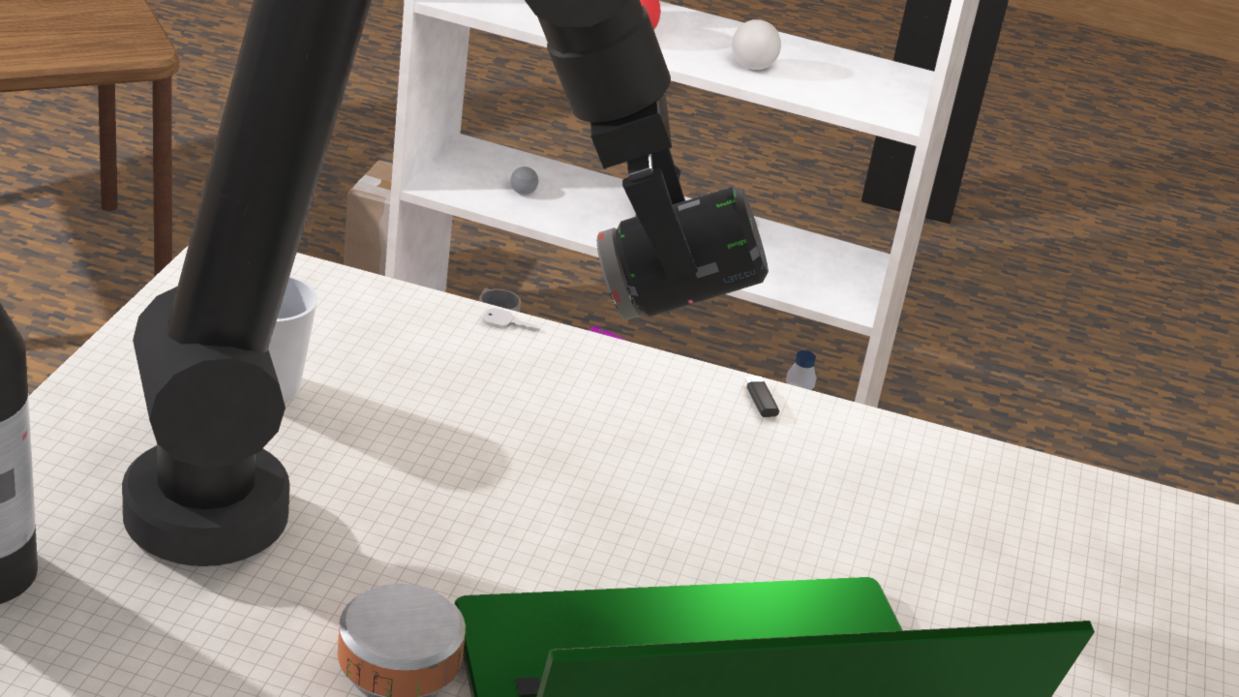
the point at 205,198 distance from viewpoint = 4.0 ft
camera-nearest of the point at 495,449 and the can near 401,641 = the can near 401,641
extra camera distance the point at 881,400 compared to the jar near 711,248 = 5.5 ft
viewer distance to the plug near 762,397 = 5.2 ft
farther-by the point at 453,459 vs the point at 7,456 = 0.9 ft
